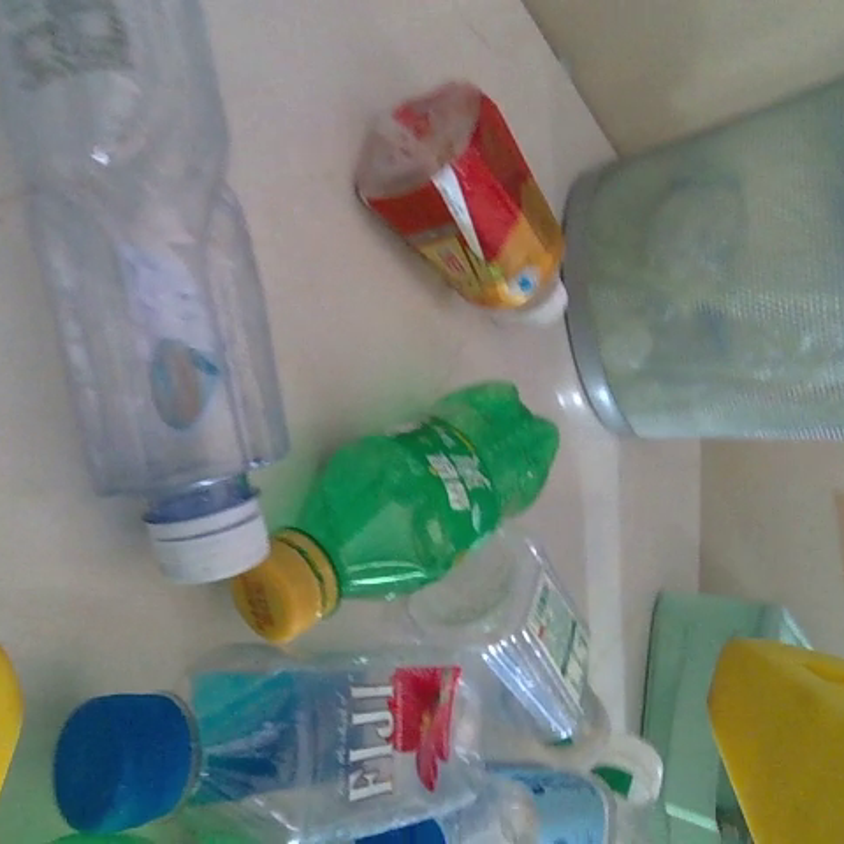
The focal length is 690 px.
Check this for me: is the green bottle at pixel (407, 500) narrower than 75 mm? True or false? True.
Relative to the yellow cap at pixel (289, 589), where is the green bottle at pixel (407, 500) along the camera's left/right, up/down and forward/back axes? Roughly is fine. 37 mm to the right, 23 mm up and 28 mm forward.
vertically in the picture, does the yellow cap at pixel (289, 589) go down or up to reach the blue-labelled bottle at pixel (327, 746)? Down.
